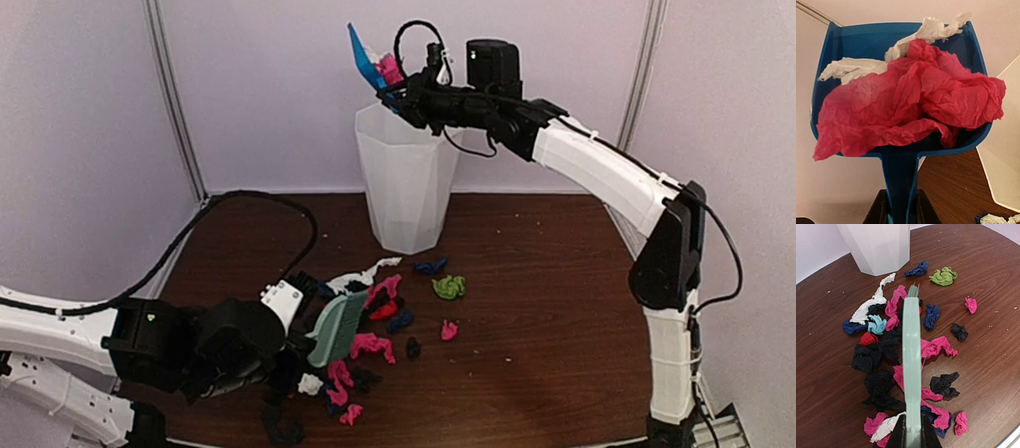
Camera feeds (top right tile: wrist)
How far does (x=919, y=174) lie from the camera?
67.0cm

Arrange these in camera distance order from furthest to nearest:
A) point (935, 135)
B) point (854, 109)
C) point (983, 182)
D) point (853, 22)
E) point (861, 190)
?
point (861, 190) → point (853, 22) → point (983, 182) → point (935, 135) → point (854, 109)

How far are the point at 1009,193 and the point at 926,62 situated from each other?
185mm

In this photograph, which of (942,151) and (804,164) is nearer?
(942,151)

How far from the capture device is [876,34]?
0.403ft

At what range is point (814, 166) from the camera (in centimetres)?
55.2

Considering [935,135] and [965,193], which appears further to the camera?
[965,193]

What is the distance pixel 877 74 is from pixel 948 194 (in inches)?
20.85

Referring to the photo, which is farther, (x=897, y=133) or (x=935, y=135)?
(x=935, y=135)

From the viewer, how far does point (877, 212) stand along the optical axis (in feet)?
0.210

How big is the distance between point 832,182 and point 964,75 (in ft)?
2.261

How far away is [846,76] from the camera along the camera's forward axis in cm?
9.8

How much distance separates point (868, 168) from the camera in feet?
2.138

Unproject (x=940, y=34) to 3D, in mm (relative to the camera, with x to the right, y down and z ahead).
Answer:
(27, -61, 115)

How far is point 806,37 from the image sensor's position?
51.4cm

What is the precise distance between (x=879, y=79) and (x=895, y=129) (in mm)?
27

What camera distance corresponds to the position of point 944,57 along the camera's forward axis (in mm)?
92

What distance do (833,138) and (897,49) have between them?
6.7 cm

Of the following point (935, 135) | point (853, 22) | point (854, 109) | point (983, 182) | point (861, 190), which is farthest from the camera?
point (861, 190)

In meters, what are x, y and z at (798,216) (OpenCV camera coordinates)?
(-0.506, 0.494, 0.518)

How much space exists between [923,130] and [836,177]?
0.651 m

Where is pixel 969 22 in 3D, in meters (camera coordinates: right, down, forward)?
(0.053, -0.076, 0.117)

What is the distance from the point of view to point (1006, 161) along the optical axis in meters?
0.210
